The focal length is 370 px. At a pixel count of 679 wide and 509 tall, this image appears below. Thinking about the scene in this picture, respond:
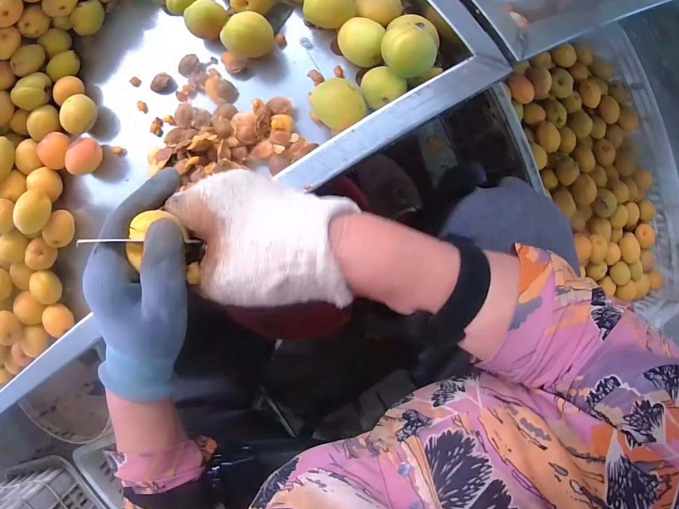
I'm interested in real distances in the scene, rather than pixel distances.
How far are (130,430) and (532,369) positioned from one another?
10.82 inches

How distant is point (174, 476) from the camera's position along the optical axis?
0.221 metres

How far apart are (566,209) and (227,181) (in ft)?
1.712

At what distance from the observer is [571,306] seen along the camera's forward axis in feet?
0.639

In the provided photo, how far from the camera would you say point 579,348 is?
0.191 m

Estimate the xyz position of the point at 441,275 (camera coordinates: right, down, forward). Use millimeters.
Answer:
(54, 10, 190)

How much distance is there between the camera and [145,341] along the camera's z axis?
0.195 m

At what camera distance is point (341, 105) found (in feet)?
0.914

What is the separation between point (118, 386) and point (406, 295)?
0.644 feet

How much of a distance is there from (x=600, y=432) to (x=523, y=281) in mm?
101

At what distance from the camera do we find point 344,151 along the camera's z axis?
26.9 centimetres

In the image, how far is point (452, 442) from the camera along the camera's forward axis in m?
0.204

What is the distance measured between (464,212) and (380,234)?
157mm

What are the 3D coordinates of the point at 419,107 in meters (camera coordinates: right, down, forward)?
(0.065, -0.112, 0.265)

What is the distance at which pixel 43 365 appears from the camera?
0.942 ft

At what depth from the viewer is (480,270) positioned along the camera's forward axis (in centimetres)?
20.5

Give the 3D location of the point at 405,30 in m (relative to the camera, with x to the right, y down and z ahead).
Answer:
(0.058, -0.170, 0.243)

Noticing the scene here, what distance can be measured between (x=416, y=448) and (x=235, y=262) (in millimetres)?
167
